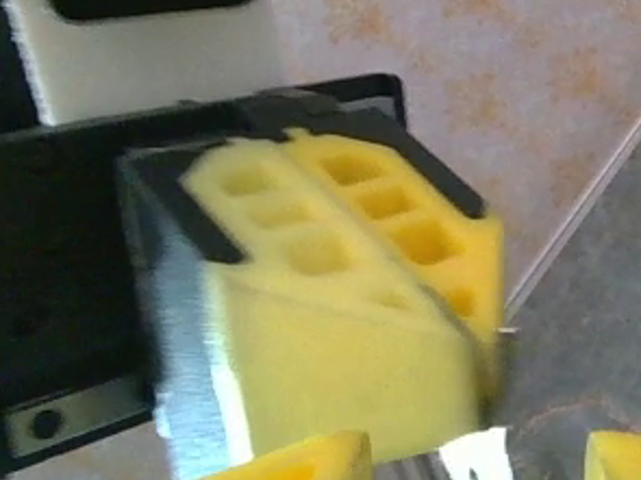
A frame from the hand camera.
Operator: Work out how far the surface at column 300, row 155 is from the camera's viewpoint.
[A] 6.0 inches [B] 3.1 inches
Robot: A
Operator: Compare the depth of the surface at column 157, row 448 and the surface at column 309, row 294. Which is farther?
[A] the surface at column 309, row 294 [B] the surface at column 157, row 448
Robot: B
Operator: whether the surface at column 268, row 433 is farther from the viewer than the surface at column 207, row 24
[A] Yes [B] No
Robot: B
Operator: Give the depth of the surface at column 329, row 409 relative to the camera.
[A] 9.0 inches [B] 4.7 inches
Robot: B
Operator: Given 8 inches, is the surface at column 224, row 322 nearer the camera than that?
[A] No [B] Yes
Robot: B
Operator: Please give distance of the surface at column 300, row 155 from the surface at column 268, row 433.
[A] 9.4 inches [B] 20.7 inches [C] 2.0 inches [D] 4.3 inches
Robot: C
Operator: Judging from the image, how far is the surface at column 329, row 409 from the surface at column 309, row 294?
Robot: 0.6 inches
